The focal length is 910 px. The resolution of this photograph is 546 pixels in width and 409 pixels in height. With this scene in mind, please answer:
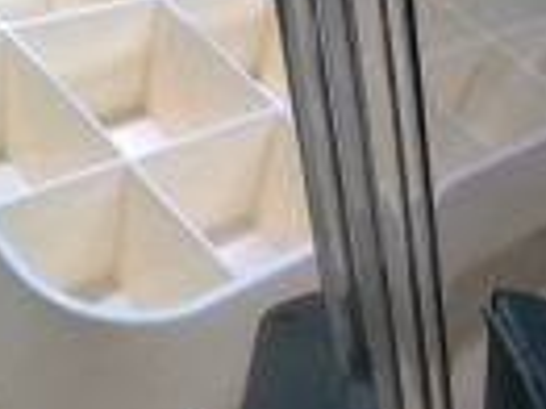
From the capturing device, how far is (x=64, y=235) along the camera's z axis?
0.252 metres

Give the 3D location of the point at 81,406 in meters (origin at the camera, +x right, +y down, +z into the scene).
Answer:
(-0.044, 0.046, 0.205)

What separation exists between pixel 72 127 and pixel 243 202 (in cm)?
6.1

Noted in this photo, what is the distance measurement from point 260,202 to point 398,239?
22.1cm

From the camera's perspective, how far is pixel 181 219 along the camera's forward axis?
0.800ft

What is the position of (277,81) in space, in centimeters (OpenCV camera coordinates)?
(0.2, -4.7, 36.2)

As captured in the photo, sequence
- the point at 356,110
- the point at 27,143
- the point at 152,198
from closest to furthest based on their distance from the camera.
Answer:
the point at 356,110, the point at 152,198, the point at 27,143

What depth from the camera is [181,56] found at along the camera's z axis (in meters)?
0.315

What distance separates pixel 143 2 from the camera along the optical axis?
311mm

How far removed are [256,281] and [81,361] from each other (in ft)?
0.132

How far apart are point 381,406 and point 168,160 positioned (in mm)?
188

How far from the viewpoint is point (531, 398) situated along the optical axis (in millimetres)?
83

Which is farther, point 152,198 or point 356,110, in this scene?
point 152,198

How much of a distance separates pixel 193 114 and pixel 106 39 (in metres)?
0.037

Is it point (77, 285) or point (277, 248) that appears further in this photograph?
point (277, 248)

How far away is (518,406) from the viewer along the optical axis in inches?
3.40

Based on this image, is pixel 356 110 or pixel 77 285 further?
pixel 77 285

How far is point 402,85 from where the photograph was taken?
81 mm

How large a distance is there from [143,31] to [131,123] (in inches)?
1.36

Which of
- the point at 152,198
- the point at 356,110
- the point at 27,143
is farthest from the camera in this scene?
the point at 27,143

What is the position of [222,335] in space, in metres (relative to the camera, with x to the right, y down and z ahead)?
(-0.011, 0.030, 0.204)

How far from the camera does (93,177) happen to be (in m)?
0.246

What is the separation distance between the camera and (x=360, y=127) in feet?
0.266
